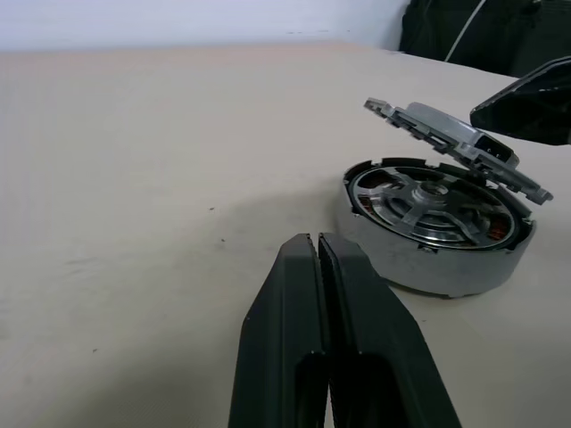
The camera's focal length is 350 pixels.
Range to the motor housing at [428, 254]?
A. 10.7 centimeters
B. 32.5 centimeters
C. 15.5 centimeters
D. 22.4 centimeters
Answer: C.
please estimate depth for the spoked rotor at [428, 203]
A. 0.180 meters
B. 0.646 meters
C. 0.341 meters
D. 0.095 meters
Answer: A.
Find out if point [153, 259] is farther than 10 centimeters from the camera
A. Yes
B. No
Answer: A.
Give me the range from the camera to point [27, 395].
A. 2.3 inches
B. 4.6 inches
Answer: B.
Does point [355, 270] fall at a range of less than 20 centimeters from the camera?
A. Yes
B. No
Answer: A.
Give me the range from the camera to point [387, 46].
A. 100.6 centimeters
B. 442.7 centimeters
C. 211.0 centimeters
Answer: A.
